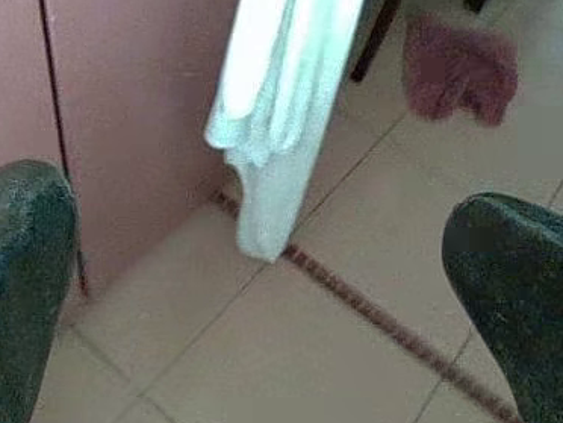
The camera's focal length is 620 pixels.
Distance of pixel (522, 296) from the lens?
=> 8.6 centimetres.
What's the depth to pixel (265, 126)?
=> 63.2 centimetres.
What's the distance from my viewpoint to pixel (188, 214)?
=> 92.4 centimetres.
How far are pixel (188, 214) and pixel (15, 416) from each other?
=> 85.9 centimetres.
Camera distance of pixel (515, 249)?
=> 8.8 centimetres.
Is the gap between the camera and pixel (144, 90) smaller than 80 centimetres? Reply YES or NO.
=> YES.
